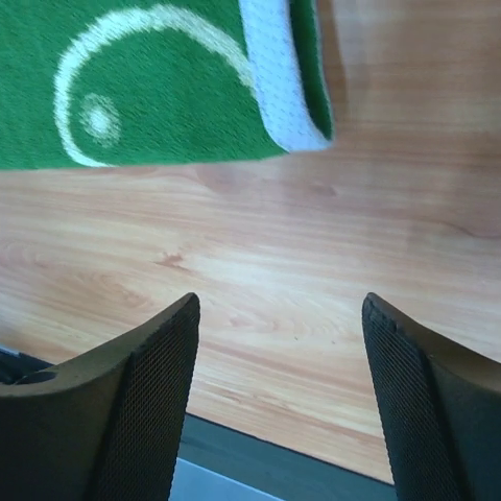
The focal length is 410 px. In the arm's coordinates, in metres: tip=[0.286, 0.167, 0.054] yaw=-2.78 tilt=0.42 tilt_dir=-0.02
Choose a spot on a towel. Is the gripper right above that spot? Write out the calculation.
Towel: at (67, 82)
Where the gripper would land: (318, 238)
Gap right in the picture ≈ -0.109 m
Gap up in the picture ≈ 0.057 m
Picture right, in the arm's axes = (cos(yaw), sin(yaw)) = (cos(-2.78), sin(-2.78)) = (-0.935, -0.354)
Picture up, in the arm's axes = (-sin(yaw), cos(yaw)) = (0.354, -0.935)
Move = gap right × picture right + gap up × picture up = -0.109 × (-0.935, -0.354) + 0.057 × (0.354, -0.935) = (0.122, -0.015) m
Target = tip + move = (0.286, 0.167) + (0.122, -0.015) = (0.408, 0.152) m
Distance to move = √(0.122² + (-0.015)²) = 0.123 m
Lined up (within 0.02 m)? 0.123 ≥ 0.02, so no
